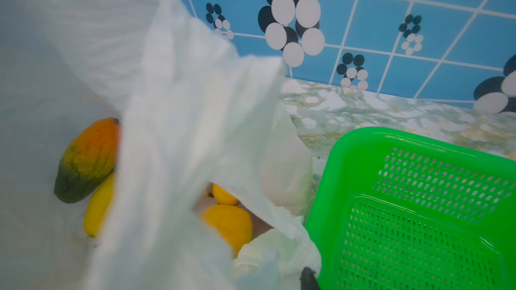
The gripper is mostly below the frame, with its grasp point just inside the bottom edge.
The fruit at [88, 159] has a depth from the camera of 23.8 cm.
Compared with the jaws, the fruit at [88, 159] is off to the left.
